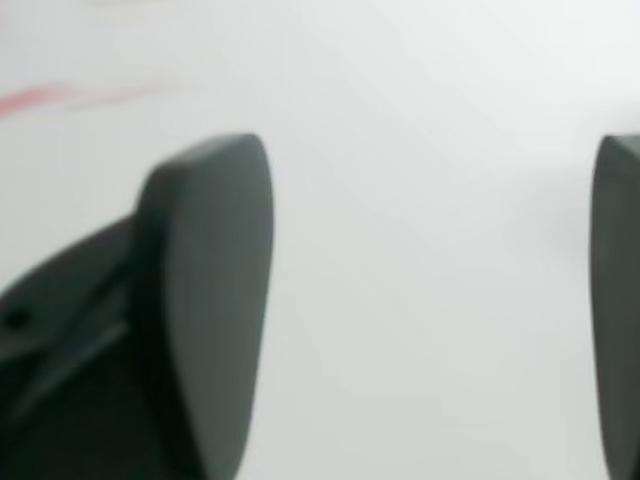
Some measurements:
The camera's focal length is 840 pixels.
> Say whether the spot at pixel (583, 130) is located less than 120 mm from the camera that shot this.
no
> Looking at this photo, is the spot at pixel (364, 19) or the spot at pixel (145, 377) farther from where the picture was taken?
the spot at pixel (364, 19)
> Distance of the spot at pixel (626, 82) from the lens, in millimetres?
~287 mm
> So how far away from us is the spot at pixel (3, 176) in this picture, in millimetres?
~305 mm
